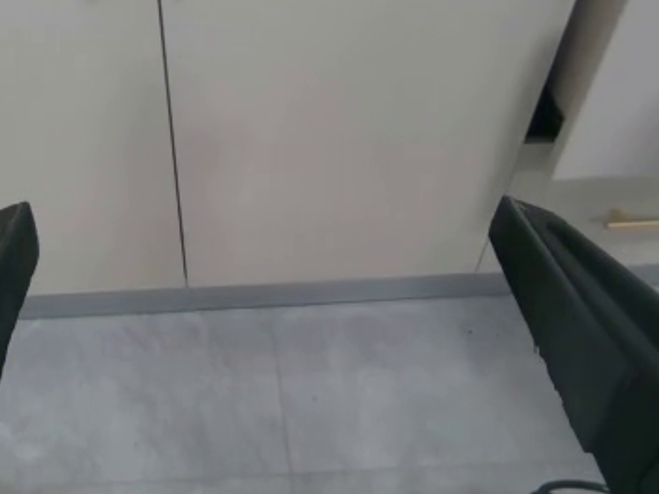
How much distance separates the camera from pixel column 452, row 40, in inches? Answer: ~24.9 in.
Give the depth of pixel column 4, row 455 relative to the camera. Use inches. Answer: ~27.7 in.
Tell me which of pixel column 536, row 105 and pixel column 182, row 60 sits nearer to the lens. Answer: Pixel column 182, row 60.
